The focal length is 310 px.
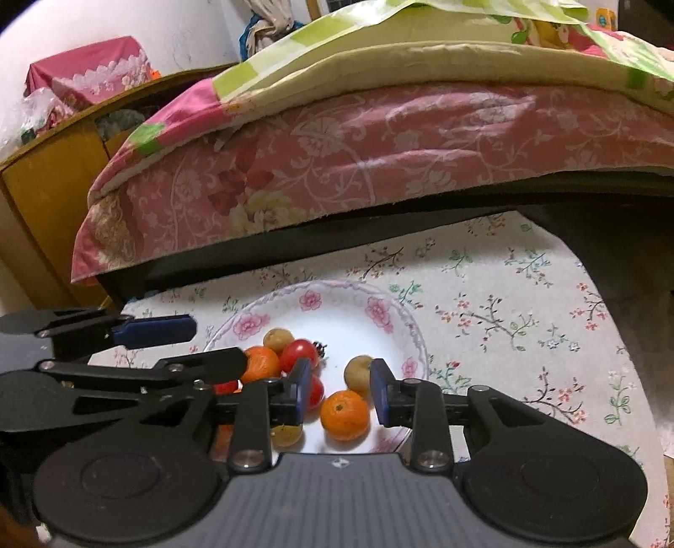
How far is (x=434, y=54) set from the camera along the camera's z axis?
21.4 cm

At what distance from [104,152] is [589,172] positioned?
111.2 cm

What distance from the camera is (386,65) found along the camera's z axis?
0.231 meters

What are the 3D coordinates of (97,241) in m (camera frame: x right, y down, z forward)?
(-0.372, -0.079, 0.372)

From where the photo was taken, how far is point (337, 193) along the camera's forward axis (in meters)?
0.288

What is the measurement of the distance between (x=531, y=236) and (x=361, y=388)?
21.8 centimetres

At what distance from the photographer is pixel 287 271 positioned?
344 mm

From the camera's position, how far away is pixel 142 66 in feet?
3.350

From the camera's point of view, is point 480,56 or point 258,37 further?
point 258,37

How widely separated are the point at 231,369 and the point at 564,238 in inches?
13.15

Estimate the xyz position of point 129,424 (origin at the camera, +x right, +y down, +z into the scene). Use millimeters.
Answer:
(-51, 32, 59)

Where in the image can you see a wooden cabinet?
(46, 189)

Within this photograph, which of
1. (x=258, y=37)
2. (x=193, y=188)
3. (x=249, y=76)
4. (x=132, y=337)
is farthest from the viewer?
(x=258, y=37)

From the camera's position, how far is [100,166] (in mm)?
674

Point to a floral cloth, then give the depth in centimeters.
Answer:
(505, 304), 24.0 centimeters

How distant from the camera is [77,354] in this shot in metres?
0.128

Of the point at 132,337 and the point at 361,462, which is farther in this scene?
the point at 132,337

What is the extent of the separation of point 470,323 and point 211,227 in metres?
0.288

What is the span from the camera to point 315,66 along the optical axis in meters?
0.231
